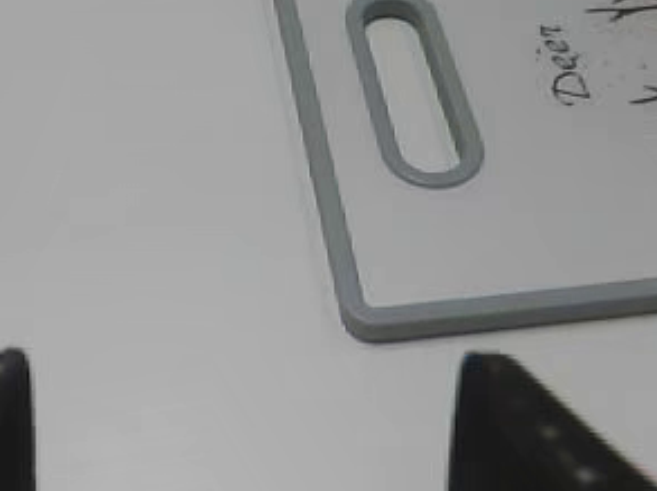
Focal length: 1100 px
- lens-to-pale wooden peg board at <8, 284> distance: No pale wooden peg board visible.
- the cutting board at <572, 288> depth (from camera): 40 cm.
